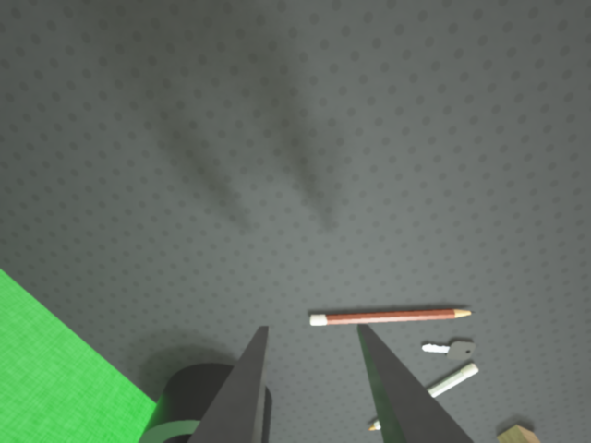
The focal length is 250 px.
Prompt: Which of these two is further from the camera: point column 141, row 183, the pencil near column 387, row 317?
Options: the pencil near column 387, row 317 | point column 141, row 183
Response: the pencil near column 387, row 317

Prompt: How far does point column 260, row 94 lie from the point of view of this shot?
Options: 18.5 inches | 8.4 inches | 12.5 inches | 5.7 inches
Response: 5.7 inches

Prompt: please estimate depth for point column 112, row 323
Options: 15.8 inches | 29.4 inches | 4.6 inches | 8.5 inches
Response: 8.5 inches

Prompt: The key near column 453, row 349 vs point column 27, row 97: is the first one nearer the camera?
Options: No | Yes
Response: No

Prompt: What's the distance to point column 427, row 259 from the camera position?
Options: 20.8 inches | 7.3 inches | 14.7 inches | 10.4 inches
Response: 7.3 inches

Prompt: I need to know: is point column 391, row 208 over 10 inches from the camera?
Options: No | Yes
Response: No

